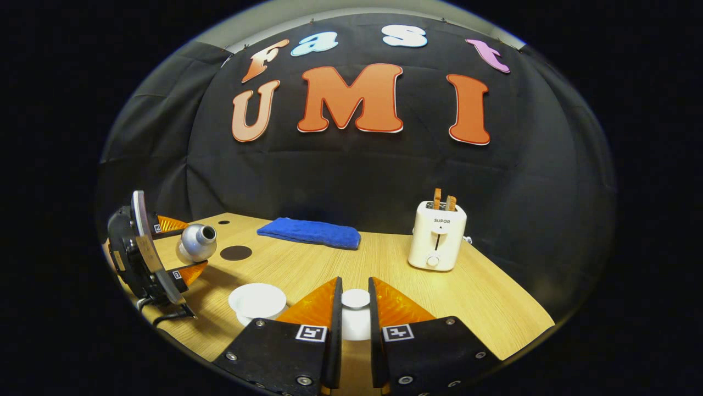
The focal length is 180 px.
**Can you see a cream toaster? (Y/N)**
Y

**How much distance separates the camera from the folded blue cloth? If it isn't there, say 'not visible'.**
60.6 centimetres or so.

**the depth at pixel (305, 281)?**
The camera is 34.2 centimetres from pixel (305, 281).

**What's the spatial distance between pixel (403, 147) and pixel (341, 220)?**
Roughly 38.2 centimetres in a straight line.

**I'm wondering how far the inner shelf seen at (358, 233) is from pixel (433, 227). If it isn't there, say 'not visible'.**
not visible

